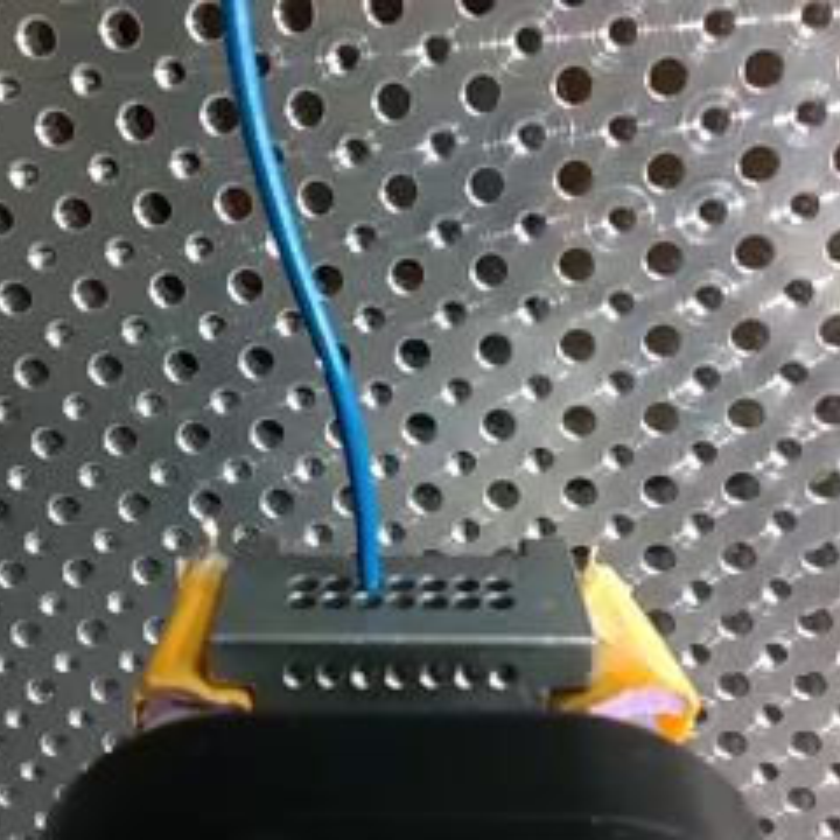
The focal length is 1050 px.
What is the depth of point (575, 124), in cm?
23.6
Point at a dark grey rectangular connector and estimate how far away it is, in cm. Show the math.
Location: (470, 635)
Opposite edges: (215, 624), (589, 624)
Size in pixels = 589 - 215 = 374 px
True size: about 4.1 cm
Distance = focal length * true size / size in pixels = 1050 * 4.1 / 374 = 11.5 cm
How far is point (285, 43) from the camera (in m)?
0.236
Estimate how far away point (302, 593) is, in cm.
12.2
